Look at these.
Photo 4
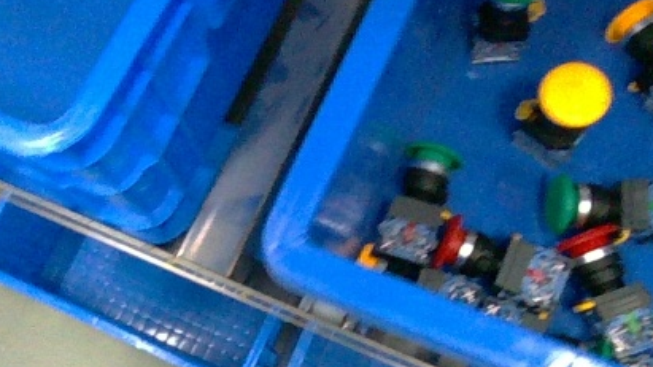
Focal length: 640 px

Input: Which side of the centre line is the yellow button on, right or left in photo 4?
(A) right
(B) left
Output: A
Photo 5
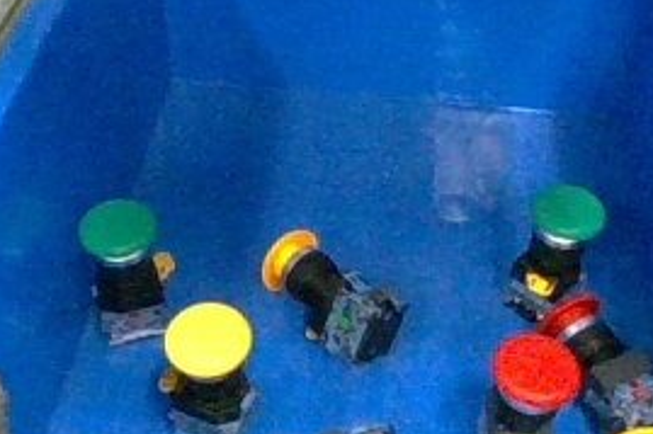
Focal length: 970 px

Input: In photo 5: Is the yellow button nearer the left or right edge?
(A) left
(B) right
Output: A
